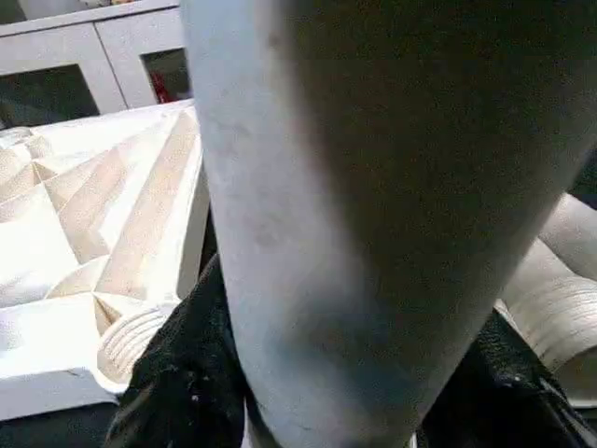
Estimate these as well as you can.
[request] The surface at (227, 379) — depth?
[A] 71 mm
[B] 285 mm
[C] 36 mm
[D] 143 mm
[reply] [A]
[request] The surface at (395, 176) — depth?
[A] 60 mm
[B] 42 mm
[C] 87 mm
[D] 125 mm
[reply] [B]
[request] The surface at (268, 350) — depth?
[A] 66 mm
[B] 36 mm
[reply] [A]
[request] The surface at (410, 64) — depth?
[A] 37 mm
[B] 53 mm
[reply] [A]
[request] The surface at (253, 317) — depth?
[A] 124 mm
[B] 63 mm
[C] 242 mm
[D] 472 mm
[reply] [B]
[request] The surface at (317, 364) — depth?
[A] 35 mm
[B] 62 mm
[C] 20 mm
[D] 11 mm
[reply] [B]
[request] Tell me how far into the scene the surface at (337, 250) sits, measured from the camera.
[A] 69 mm
[B] 24 mm
[C] 34 mm
[D] 48 mm
[reply] [D]
